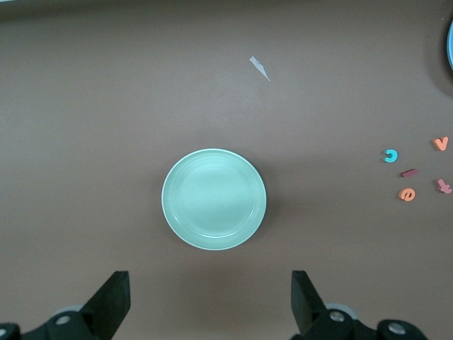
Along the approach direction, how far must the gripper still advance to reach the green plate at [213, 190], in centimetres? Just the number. 37.1
